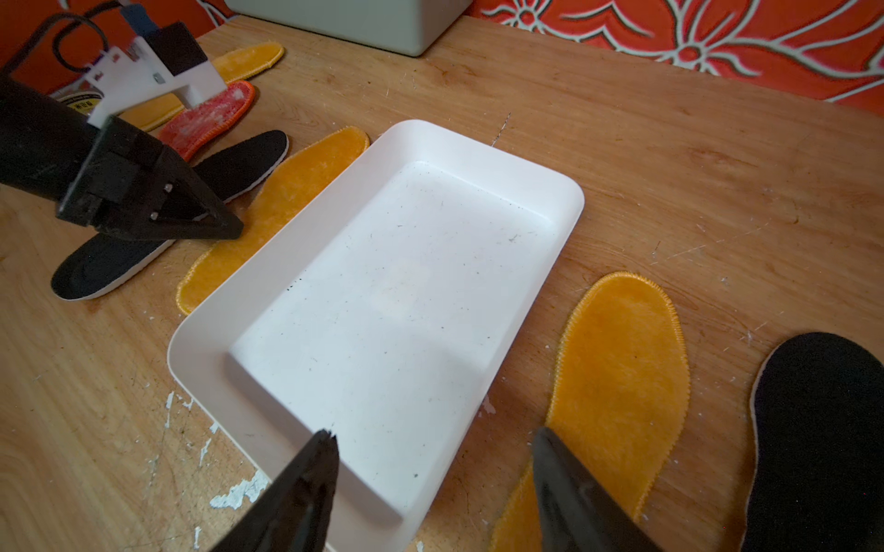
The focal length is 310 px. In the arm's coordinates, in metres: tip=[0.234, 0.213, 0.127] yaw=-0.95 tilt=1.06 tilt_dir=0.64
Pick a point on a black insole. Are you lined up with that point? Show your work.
Black insole: pixel (106, 259)
Spot straight below the gripper: (441, 467)
Gap right in the picture ~ -0.300 m
Gap up in the picture ~ 0.149 m
Picture right, in the arm's axes = (cos(yaw), sin(yaw)) = (cos(-0.95), sin(-0.95)) = (0.582, -0.813)
Picture up, in the arm's axes = (-sin(yaw), cos(yaw)) = (0.813, 0.582)
Move = gap right * picture right + gap up * picture up = -0.300 * (0.582, -0.813) + 0.149 * (0.813, 0.582) = (-0.053, 0.331) m
Goal = tip + move = (0.234, 0.213) + (-0.053, 0.331) = (0.181, 0.544) m
Length of the move = sqrt((-0.053)**2 + 0.331**2) = 0.335 m
Lined up (within 0.02 m)? 0.335 >= 0.02, so no
